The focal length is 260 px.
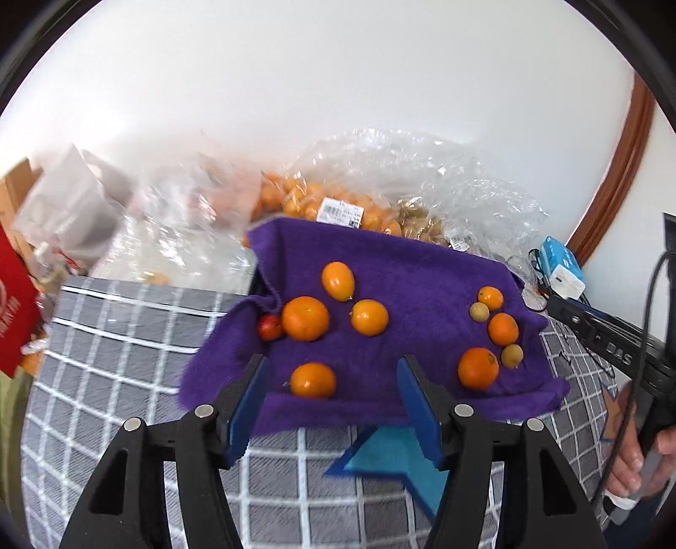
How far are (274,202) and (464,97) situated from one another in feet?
1.148

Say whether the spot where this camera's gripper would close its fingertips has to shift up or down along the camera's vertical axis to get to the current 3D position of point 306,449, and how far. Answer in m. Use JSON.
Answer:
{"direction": "down", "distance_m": 0.083}

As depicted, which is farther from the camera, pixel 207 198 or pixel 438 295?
pixel 438 295

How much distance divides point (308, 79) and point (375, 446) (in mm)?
453

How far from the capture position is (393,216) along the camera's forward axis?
0.352 m

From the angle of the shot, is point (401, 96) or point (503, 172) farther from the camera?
point (503, 172)

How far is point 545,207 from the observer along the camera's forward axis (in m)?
0.416

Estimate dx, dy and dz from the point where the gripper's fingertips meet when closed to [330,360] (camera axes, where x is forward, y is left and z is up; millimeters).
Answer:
(88, 3, -23)

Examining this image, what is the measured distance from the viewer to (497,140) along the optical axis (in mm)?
332

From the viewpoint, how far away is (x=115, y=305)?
195 mm

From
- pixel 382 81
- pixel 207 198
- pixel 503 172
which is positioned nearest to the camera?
pixel 207 198

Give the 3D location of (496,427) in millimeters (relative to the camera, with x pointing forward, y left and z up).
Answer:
(64, -53, -44)

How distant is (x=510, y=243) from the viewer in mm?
387

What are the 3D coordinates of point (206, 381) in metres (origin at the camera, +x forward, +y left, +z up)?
(0.149, 0.083, -0.058)

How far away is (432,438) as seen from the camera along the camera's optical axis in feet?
0.218

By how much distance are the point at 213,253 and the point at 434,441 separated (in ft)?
0.846

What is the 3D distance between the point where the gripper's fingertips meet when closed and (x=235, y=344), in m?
0.084

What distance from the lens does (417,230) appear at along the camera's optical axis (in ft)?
1.132

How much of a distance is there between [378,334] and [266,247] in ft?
0.454

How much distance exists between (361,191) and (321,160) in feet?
0.236

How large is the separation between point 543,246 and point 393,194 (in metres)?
0.427

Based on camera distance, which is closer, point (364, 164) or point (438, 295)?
point (438, 295)

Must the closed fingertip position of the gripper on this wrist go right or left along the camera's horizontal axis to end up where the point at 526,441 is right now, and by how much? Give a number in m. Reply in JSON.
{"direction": "right", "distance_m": 0.058}

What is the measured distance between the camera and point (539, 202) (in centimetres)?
41.0

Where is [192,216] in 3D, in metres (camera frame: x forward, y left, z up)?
(0.252, 0.159, 0.086)

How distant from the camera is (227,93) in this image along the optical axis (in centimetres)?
28.6

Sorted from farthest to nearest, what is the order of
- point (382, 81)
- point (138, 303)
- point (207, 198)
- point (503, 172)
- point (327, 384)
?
point (503, 172) → point (382, 81) → point (207, 198) → point (138, 303) → point (327, 384)
